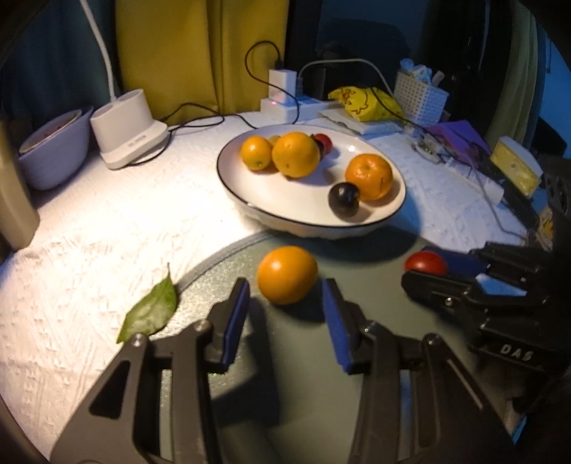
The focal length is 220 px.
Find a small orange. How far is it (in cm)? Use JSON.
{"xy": [287, 275], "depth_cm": 10.8}
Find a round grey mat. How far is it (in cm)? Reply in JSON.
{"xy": [303, 393], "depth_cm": 9.5}
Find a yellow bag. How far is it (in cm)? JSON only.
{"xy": [364, 102], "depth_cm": 29.4}
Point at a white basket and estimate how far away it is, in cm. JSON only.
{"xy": [421, 95], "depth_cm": 31.4}
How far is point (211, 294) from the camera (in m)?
0.130
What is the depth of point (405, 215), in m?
0.200
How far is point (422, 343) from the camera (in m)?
0.064
